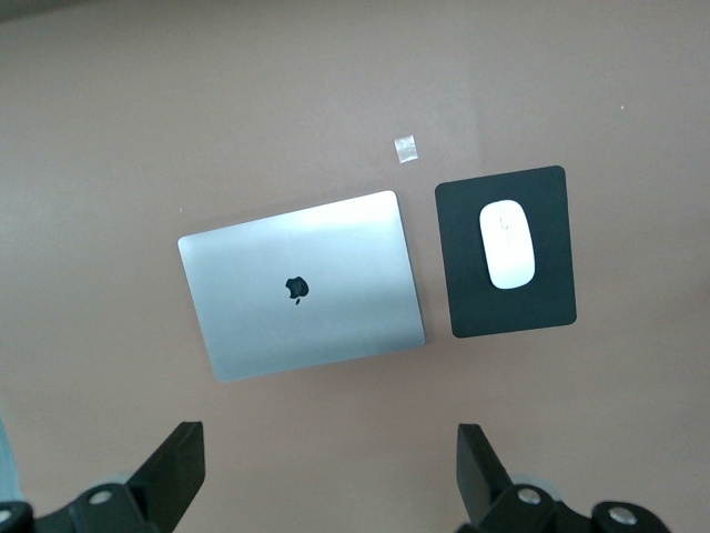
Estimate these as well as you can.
Length of the straight line joining the apple logo @ (296, 289) and the point at (38, 221)?

38.6 cm

What distance is the point at (432, 107) from the camera at?

53.2 cm

For this image, is the apple logo @ (296, 289) less than 70 cm away from the camera?

Yes

Could you check if the point at (604, 295) is closer to the camera than 40 cm?

No

